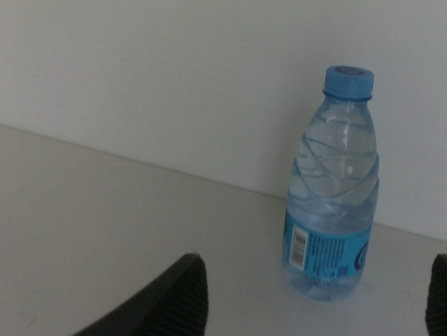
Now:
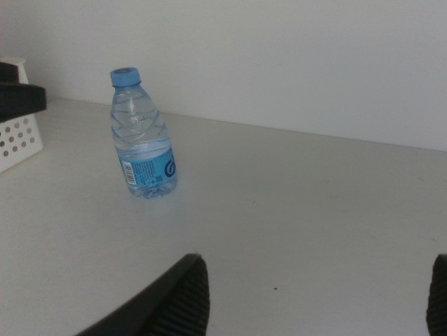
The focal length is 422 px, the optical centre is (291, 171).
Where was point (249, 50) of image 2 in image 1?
[115, 42]
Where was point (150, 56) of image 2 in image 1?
out of view
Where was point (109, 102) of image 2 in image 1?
out of view
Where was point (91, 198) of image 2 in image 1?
out of view
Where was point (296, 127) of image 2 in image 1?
[184, 168]
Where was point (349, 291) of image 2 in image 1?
out of view
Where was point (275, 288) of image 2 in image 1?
out of view
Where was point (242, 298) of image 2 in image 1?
out of view
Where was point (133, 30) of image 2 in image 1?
out of view
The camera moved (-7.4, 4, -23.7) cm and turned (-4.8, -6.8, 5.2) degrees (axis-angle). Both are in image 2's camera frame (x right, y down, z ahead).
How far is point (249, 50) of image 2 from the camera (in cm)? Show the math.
In image 1: (115, 42)
Lens distortion: small
Without the rotation = (115, 42) rotated by (4.8, 6.8, -5.2) degrees = (155, 23)
Disparity in x = 155 - 249 = -94 px
Pixels from centre = 155 - 291 = -136 px
Depth = (focal length × move right - pixels from centre × move ahead) / disparity = (422 × (-7.4) - (-136) × (-23.7)) / (-94) = (-3122.8 - 3223.2) / (-94) = -6346 / (-94) = 67.5 cm
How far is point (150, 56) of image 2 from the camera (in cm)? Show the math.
In image 1: out of view, so can't triangulate
Depth ≈ 75.0 cm
